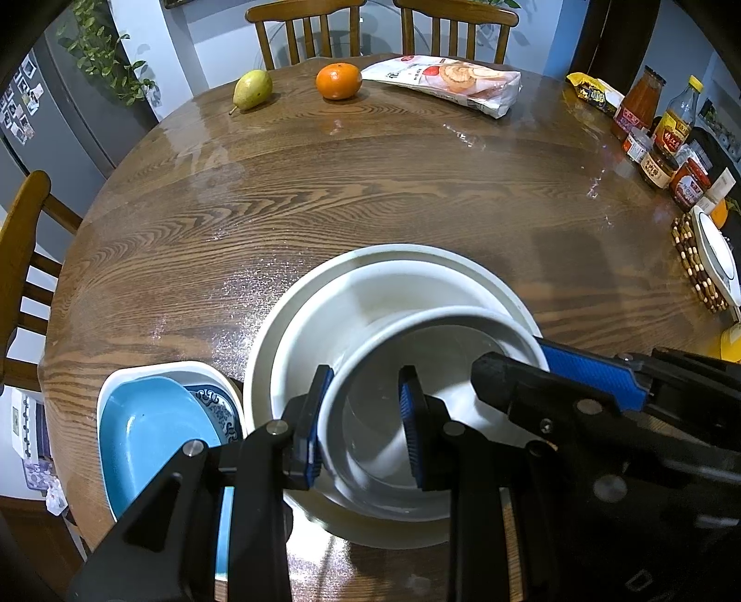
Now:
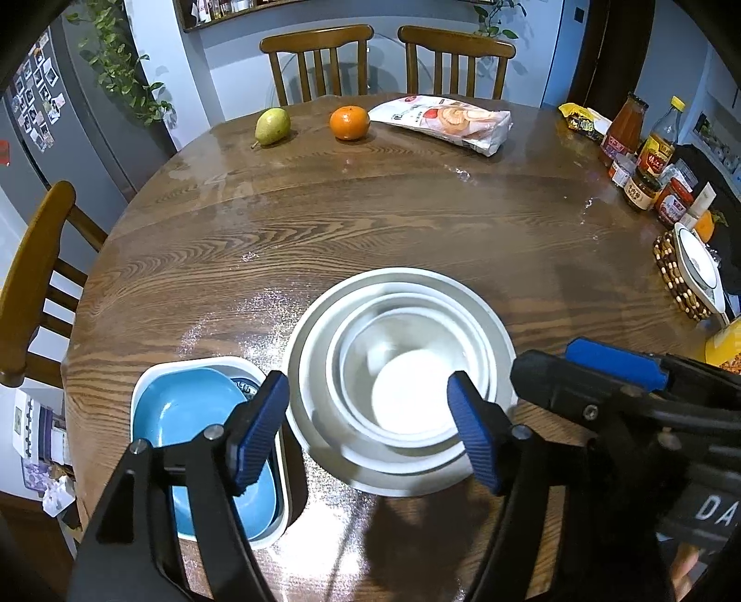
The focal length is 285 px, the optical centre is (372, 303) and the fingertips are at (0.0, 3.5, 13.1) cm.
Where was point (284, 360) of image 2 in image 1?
[250, 363]
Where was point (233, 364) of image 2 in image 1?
[193, 369]
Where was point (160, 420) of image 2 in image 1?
[127, 433]
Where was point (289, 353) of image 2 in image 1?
[256, 355]
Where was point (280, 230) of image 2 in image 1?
[256, 201]
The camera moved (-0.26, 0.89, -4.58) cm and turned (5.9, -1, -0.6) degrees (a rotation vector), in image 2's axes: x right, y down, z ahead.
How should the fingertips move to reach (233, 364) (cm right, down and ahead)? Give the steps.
In image 1: (193, 369)
Lens distortion: too large to triangulate
Depth ≈ 18.9 cm
Right of the camera ≈ -10.3 cm
Down from the camera ≈ 4.6 cm
Offset = (right, down, depth) - fingertips = (-10.3, 4.6, 18.9) - (0.0, 3.5, 13.1) = (-10.3, 1.1, 5.8) cm
Between the fingers? no
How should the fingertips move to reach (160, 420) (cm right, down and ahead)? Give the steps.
In image 1: (127, 433)
Lens distortion: too large to triangulate
Depth ≈ 17.4 cm
Right of the camera ≈ -17.8 cm
Down from the camera ≈ 9.9 cm
Offset = (right, down, depth) - fingertips = (-17.8, 9.9, 17.4) - (0.0, 3.5, 13.1) = (-17.8, 6.4, 4.3) cm
Between the fingers? no
